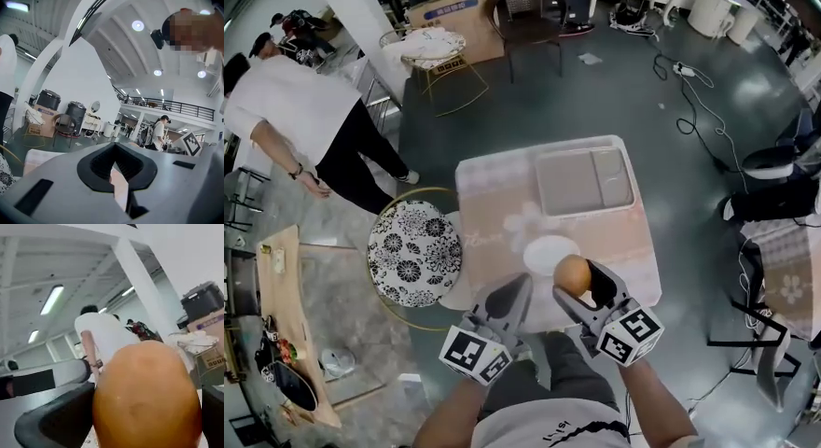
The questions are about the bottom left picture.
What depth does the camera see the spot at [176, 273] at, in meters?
2.254m
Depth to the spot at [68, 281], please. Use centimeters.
289.4cm
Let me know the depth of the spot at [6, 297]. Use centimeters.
204.5cm
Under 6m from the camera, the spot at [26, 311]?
Yes
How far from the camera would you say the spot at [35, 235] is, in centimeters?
117.8cm
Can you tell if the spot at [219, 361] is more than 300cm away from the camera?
No
